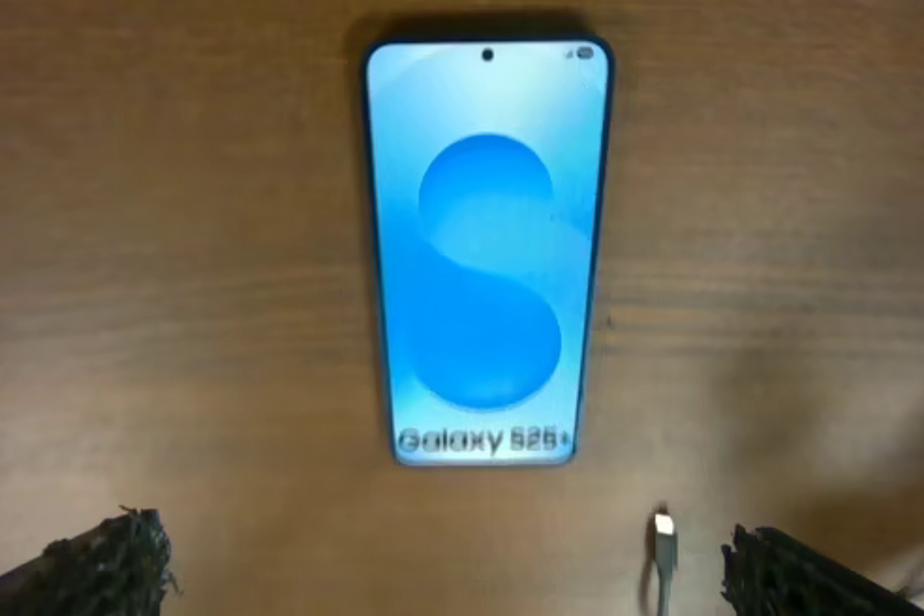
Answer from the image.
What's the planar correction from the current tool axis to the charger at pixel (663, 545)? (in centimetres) right 9.4; down 13.6
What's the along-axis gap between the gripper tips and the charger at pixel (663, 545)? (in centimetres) 13.9
